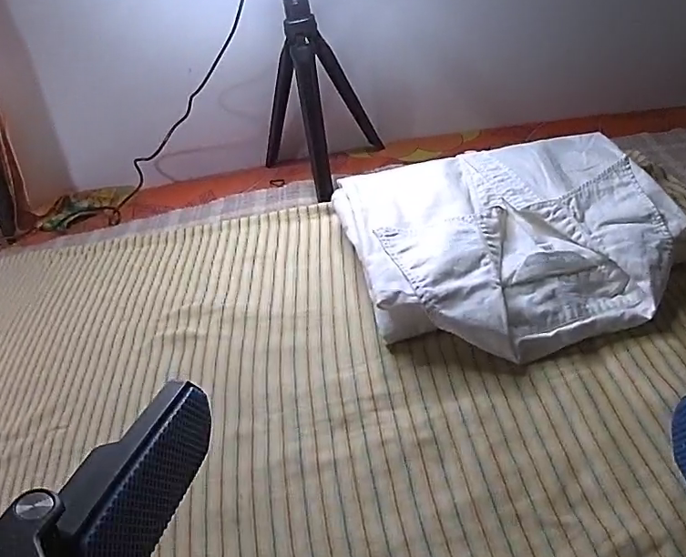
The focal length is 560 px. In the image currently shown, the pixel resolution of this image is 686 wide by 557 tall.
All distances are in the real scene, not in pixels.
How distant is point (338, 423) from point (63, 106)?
0.492m

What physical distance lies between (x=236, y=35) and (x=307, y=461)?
0.433 metres

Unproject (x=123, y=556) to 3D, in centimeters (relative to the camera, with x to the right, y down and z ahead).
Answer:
(-3.6, 4.4, 7.7)

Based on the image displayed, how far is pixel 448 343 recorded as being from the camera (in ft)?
1.293

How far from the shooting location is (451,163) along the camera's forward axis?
1.583 ft

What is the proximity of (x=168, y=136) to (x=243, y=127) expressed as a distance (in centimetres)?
9.0

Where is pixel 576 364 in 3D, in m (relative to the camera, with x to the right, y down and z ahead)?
(0.157, 0.061, 0.358)

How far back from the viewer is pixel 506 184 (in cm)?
43.7

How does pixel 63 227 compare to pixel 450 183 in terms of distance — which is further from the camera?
pixel 63 227

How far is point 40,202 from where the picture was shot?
63.7cm

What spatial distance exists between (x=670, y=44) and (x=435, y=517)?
62.9 centimetres

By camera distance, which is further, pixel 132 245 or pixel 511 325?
pixel 132 245

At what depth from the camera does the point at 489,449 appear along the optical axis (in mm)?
323

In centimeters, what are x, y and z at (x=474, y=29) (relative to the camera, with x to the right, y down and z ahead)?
(14.1, -27.8, 57.0)

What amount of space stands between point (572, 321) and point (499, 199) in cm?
11.9

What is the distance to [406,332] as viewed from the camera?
39.3cm

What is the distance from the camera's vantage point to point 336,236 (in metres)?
0.514

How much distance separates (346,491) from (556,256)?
21.5cm

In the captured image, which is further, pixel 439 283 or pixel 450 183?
pixel 450 183

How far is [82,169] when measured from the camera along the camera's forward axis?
633 millimetres

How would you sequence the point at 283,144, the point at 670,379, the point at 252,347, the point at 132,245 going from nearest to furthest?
the point at 670,379 → the point at 252,347 → the point at 132,245 → the point at 283,144

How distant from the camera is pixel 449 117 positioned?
0.638 meters

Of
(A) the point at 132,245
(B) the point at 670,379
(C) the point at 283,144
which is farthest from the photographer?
(C) the point at 283,144
